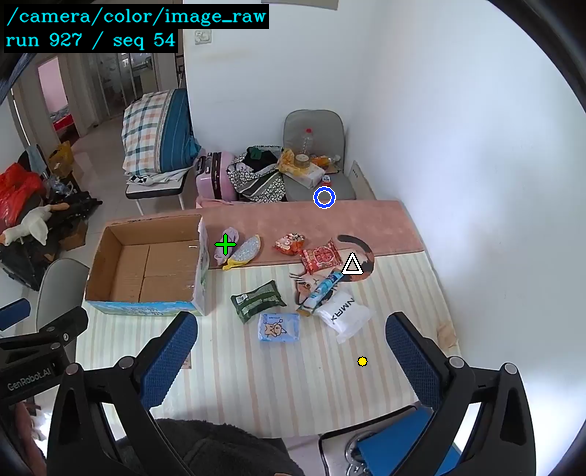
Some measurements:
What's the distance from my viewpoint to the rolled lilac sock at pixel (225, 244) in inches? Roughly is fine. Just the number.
25
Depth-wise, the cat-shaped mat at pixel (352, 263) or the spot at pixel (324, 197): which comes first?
cat-shaped mat at pixel (352, 263)
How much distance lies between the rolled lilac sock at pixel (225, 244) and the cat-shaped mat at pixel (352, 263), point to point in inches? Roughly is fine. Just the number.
15
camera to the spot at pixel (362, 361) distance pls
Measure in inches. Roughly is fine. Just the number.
21
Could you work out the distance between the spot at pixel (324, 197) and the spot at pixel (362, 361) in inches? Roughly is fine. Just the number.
35
